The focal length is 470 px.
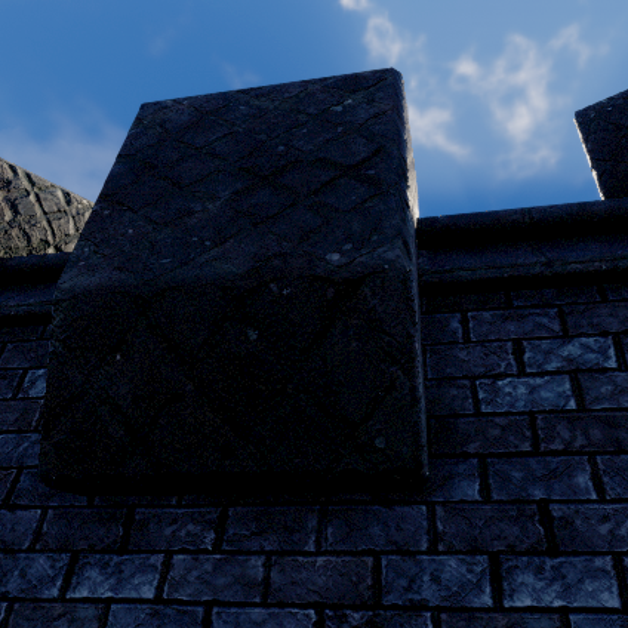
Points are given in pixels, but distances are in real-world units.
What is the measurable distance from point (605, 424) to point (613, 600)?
53 centimetres

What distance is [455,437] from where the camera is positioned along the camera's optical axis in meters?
1.72

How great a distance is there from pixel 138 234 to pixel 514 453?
165cm

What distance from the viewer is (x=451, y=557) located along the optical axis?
1548 millimetres

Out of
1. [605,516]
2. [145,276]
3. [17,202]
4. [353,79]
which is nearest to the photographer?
[605,516]

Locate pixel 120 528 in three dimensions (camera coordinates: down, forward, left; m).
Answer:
(0.78, 1.90, 0.70)

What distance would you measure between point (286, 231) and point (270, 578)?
47.0 inches

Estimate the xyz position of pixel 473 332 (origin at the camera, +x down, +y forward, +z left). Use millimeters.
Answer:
(71, 1907, -665)

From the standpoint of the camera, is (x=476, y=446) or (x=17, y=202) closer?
(x=476, y=446)

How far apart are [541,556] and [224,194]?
1723 mm

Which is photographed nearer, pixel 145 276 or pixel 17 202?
pixel 145 276

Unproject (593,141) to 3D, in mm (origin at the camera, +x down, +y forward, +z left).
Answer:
(-1021, 2568, -1647)

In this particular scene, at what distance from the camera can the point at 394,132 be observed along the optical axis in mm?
1902

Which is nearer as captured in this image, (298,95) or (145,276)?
(145,276)

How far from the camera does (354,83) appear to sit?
2139mm

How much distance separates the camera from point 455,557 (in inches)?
60.8

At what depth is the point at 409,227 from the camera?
1.68m

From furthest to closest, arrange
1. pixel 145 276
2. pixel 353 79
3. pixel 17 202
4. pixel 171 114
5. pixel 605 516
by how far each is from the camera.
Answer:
pixel 17 202 → pixel 171 114 → pixel 353 79 → pixel 145 276 → pixel 605 516

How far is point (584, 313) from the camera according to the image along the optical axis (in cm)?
182

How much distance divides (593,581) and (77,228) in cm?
374

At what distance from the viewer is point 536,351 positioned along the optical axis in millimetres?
1795

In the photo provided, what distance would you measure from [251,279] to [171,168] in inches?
30.7

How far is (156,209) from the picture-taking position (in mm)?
2010
